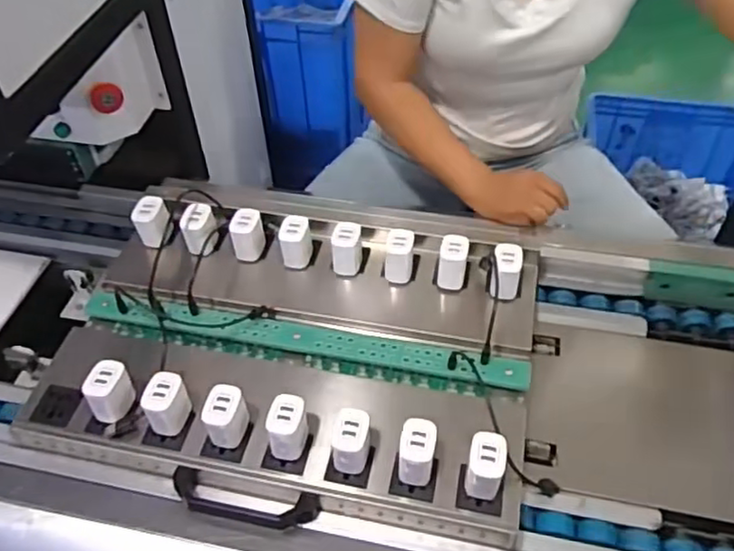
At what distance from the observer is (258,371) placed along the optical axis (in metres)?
0.68

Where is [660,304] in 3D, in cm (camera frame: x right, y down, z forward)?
(35.0, 3.4, 78.6)

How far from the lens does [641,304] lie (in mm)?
785

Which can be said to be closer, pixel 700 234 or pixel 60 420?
pixel 60 420

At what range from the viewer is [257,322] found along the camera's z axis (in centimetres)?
69.9

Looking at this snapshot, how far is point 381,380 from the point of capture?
0.68 metres

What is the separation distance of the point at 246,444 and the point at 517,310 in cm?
32.0

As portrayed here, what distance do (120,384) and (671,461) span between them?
0.66 m

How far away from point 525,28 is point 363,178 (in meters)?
0.36

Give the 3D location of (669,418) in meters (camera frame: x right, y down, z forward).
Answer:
(0.385, 0.182, 0.838)

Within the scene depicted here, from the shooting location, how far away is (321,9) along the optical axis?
1.65 metres

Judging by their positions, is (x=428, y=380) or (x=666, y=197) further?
(x=666, y=197)

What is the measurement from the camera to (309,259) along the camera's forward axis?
76.9cm

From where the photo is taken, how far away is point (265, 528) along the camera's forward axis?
588 millimetres

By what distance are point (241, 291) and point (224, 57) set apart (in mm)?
435

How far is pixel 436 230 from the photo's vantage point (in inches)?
31.57

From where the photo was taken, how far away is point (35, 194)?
0.88m

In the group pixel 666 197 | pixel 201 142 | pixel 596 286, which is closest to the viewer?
pixel 596 286

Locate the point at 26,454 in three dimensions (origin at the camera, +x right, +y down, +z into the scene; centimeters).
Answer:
(-33.3, 17.5, 64.4)

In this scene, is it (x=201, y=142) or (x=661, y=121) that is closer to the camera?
(x=201, y=142)

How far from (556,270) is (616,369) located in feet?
0.54

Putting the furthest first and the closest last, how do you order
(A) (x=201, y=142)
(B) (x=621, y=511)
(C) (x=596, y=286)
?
(A) (x=201, y=142), (C) (x=596, y=286), (B) (x=621, y=511)

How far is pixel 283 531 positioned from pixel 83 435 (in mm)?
218
